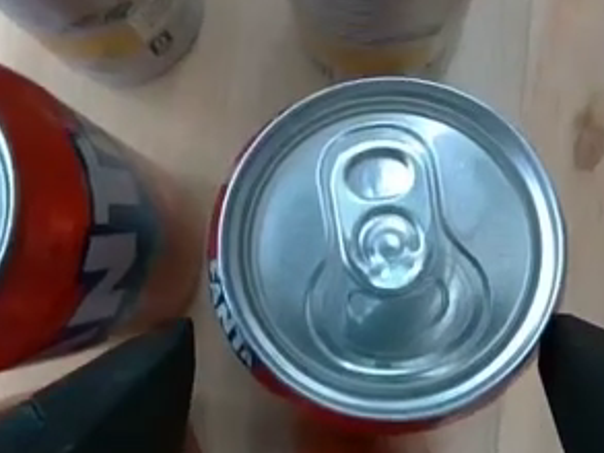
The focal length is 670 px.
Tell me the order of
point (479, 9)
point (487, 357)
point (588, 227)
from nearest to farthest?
point (487, 357) → point (479, 9) → point (588, 227)

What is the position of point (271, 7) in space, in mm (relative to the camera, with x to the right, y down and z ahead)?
(-11, -78, 237)

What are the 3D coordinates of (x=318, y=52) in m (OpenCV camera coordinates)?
(0.005, -0.053, 0.205)

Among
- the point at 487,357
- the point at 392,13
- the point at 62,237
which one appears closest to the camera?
the point at 487,357

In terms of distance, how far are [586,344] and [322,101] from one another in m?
0.055

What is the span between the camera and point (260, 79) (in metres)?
0.235

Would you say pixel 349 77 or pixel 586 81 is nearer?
pixel 349 77

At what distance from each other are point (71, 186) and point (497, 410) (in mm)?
296

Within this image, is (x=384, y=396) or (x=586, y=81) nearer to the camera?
(x=384, y=396)

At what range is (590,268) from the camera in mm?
361

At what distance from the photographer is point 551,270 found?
102mm

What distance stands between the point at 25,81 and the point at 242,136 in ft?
0.359

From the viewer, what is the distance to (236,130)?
23.4cm

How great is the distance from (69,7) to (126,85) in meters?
0.061

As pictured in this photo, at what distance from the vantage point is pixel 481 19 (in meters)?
0.230

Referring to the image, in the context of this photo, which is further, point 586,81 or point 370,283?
point 586,81

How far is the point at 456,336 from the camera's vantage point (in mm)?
101

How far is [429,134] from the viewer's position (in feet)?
0.353

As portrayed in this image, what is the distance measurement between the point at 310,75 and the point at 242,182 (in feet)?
0.434

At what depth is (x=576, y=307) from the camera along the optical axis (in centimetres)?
35.9

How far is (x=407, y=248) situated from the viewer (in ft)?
0.338

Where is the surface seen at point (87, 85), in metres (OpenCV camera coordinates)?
(-0.077, -0.051, 0.241)

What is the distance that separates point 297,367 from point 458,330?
0.083 ft
